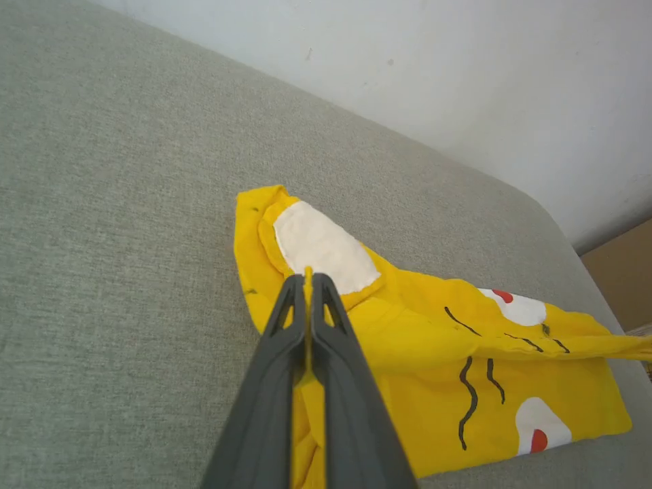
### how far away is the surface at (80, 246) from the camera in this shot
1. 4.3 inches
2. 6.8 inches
2

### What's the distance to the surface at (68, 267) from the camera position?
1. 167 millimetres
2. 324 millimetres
1

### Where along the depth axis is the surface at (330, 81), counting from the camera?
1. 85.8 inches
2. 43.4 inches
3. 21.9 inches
3

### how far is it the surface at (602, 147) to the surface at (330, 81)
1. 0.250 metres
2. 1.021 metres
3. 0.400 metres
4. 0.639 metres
4

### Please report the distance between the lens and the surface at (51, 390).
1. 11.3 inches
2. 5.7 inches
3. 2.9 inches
2

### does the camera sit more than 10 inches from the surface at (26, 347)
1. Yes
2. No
2

